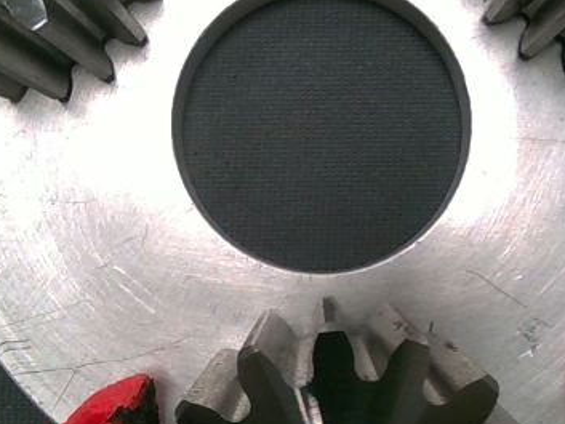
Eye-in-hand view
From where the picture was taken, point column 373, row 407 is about 0.076 m away.
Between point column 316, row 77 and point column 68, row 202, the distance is 0.048 m.
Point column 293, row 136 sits 0.111 m from the camera.
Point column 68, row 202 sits 0.107 m from the camera.
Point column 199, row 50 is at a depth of 0.108 m.
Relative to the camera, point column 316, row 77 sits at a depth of 0.111 m.
